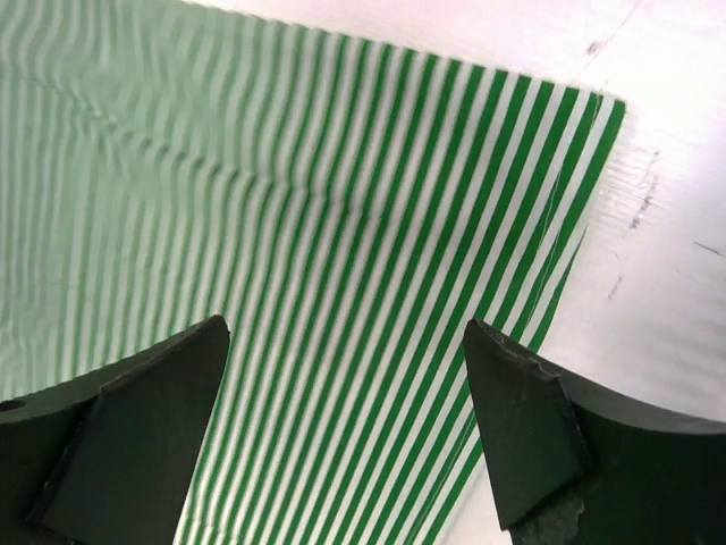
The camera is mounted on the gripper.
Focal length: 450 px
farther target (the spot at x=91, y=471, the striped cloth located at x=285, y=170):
the striped cloth located at x=285, y=170
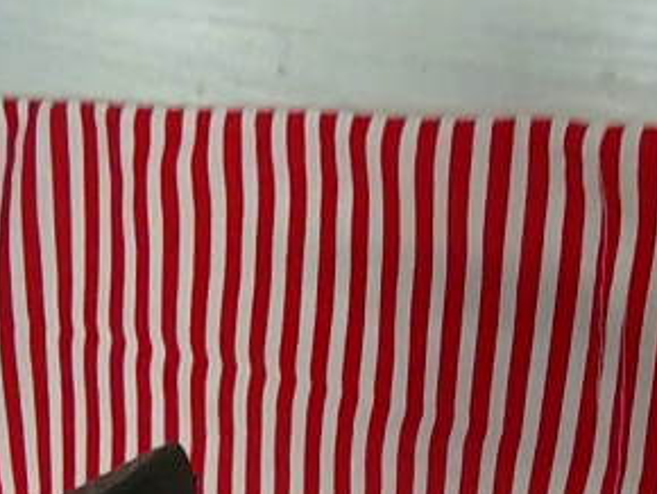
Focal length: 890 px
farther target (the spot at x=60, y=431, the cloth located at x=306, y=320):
the spot at x=60, y=431
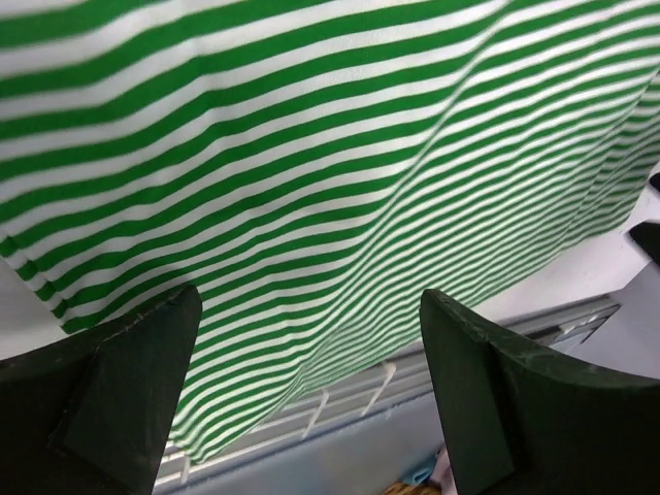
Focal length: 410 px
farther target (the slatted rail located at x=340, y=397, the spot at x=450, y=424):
the slatted rail located at x=340, y=397
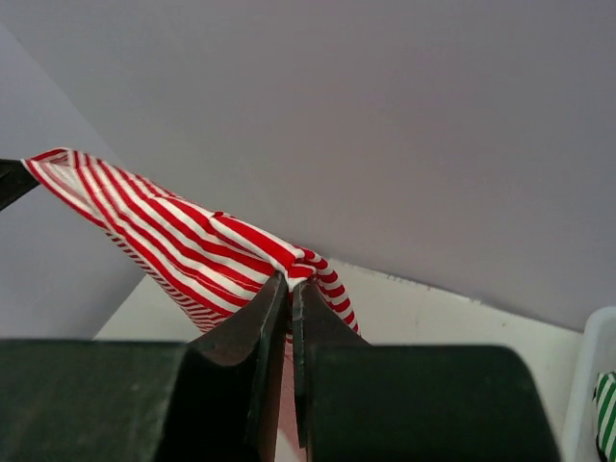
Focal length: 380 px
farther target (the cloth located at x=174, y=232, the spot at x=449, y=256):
the spot at x=449, y=256
